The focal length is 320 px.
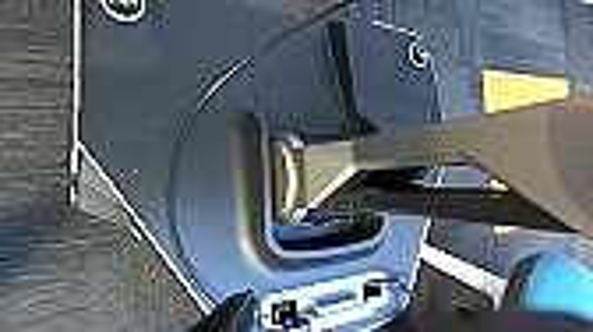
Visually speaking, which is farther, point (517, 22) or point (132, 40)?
point (517, 22)

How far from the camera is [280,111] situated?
0.527 m

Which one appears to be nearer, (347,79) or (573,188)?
(573,188)

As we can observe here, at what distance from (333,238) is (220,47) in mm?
344

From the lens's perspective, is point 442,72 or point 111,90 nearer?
point 111,90

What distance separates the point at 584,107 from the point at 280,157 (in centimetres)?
30.4

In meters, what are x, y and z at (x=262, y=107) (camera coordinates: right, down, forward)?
(-0.047, -0.108, 0.513)

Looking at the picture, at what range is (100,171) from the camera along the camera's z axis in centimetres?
37.5

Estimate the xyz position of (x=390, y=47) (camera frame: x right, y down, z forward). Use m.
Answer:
(0.197, -0.255, 0.636)

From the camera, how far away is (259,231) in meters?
0.434

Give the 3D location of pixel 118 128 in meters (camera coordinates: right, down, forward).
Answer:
(-0.215, -0.056, 0.390)

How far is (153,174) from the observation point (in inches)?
15.70

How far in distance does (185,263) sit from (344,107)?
0.379m

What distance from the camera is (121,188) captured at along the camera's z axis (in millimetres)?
380

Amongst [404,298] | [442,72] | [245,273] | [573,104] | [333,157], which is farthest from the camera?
[442,72]

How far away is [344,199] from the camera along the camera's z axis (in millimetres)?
344

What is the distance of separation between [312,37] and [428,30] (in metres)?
0.674

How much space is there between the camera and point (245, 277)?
429 millimetres

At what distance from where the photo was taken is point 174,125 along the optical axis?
42.1 centimetres

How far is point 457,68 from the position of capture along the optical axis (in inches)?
44.54

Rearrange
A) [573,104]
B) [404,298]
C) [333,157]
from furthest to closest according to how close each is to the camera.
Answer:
[404,298] → [333,157] → [573,104]

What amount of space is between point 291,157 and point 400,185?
5.51 inches

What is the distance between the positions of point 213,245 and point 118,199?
0.129 meters
